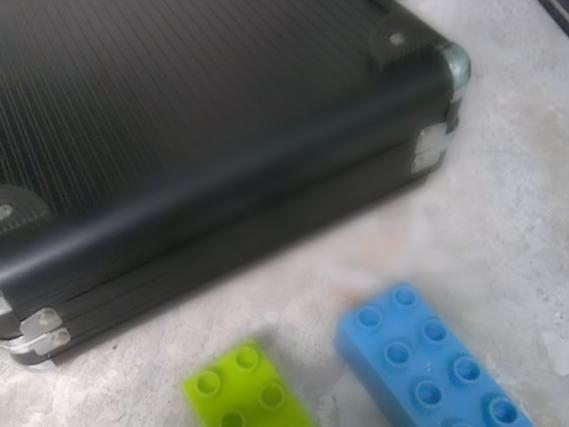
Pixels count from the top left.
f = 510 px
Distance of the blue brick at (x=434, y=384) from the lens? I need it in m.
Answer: approximately 0.183 metres
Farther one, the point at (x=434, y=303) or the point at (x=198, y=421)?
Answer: the point at (x=434, y=303)
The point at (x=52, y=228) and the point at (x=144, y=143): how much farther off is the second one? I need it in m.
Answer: approximately 0.030 metres
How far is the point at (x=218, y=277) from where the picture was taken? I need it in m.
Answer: approximately 0.216 metres
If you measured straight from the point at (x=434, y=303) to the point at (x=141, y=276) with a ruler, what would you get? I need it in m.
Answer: approximately 0.124 metres
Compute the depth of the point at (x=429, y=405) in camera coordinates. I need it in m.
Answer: approximately 0.177 metres
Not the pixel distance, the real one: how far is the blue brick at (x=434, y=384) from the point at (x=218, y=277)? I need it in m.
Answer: approximately 0.091 metres
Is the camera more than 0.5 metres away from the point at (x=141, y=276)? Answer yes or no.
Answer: no
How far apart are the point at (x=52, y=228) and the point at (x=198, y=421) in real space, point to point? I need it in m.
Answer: approximately 0.087 metres
